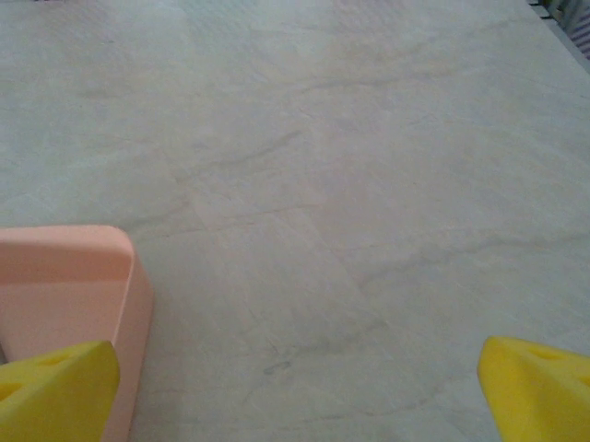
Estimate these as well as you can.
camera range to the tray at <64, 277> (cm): 19.6
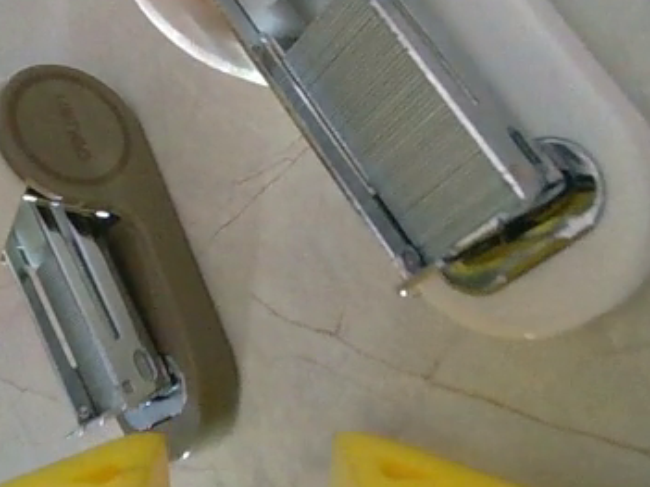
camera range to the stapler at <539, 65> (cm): 7.0
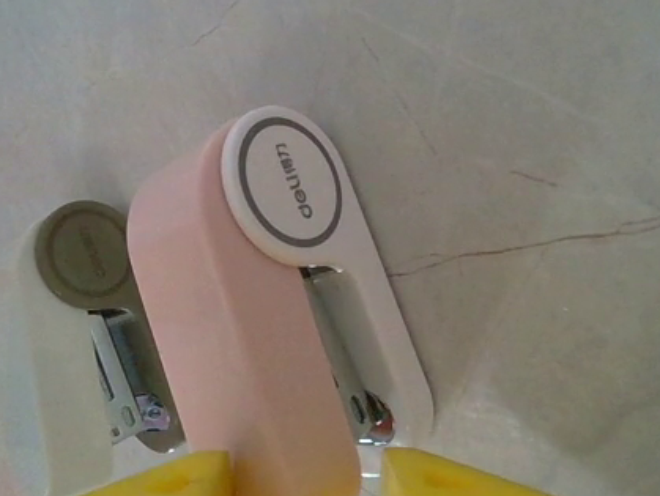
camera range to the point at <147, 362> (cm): 15.0
